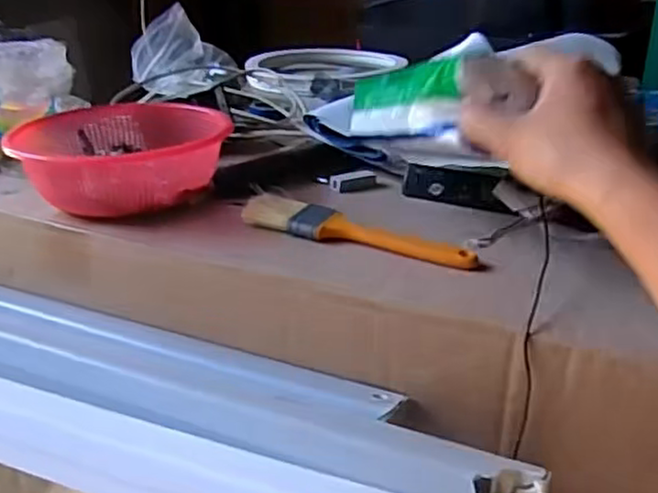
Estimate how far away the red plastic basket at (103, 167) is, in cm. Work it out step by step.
Edge pixels: (2, 151), (233, 125)
Physical size ≈ 20.4 cm
Size in the image = sqrt((233 - 2)^2 + (151 - 125)^2) = 232 px
Focal length ≈ 700 px
Distance = focal length * physical size / size in the image = 700 * 20.4 / 232 = 61.6 cm
